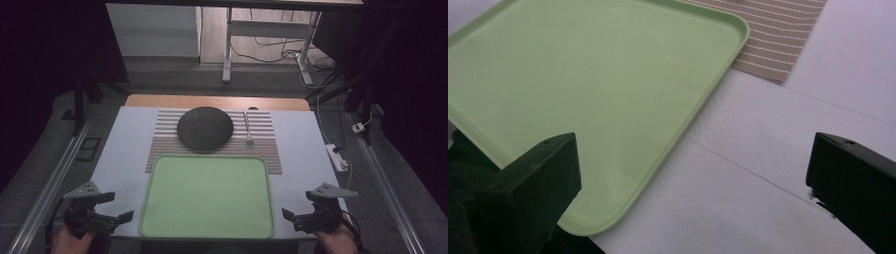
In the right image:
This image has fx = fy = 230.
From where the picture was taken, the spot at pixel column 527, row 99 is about 25.5 centimetres away.
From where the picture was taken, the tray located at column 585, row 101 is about 24.1 centimetres away.
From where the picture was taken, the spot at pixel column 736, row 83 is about 22.7 centimetres away.
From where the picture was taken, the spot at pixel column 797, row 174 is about 17.6 centimetres away.
